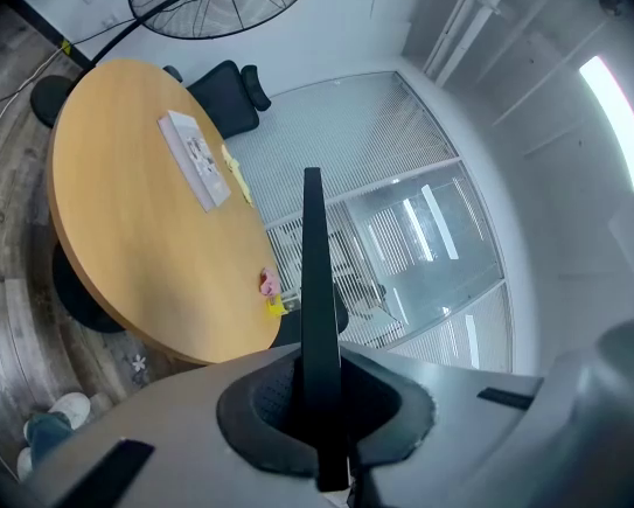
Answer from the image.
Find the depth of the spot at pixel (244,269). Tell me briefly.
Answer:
Its depth is about 0.545 meters.
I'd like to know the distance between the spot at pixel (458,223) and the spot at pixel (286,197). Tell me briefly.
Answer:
That's roughly 1.307 meters.
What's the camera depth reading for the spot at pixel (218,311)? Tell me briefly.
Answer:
It's about 0.332 meters away.
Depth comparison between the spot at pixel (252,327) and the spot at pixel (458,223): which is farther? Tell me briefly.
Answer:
The spot at pixel (458,223), it's more distant.
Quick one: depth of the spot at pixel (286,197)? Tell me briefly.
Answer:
It's 1.139 meters away.
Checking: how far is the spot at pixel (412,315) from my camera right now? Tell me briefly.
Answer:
About 1.122 meters.
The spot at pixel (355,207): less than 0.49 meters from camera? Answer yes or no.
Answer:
no
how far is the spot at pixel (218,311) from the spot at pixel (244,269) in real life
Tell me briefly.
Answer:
~0.226 meters
